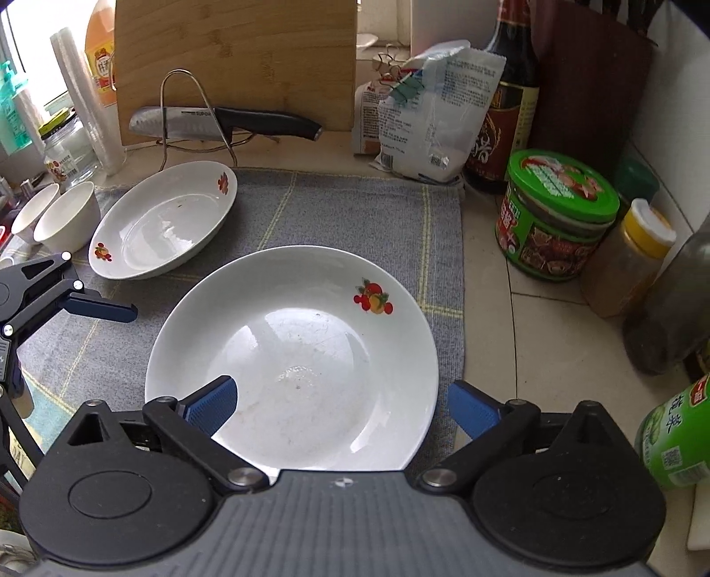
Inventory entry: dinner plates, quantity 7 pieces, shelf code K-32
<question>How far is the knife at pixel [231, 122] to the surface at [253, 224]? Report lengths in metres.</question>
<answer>0.129 metres</answer>
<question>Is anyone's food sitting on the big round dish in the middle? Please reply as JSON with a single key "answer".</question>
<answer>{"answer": "no"}</answer>
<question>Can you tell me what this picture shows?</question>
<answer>A robotic gripper is held over a white plate on a grey cloth on a kitchen counter, surrounded by other dishes, a knife, a wooden board, jars and bottles.</answer>
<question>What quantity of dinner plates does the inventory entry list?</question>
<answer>The entry lists 7 pieces.</answer>
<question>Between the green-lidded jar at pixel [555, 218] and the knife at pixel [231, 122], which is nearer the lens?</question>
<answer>the green-lidded jar</answer>
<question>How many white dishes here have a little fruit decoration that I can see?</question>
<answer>Two white dishes have a visible fruit decoration.</answer>
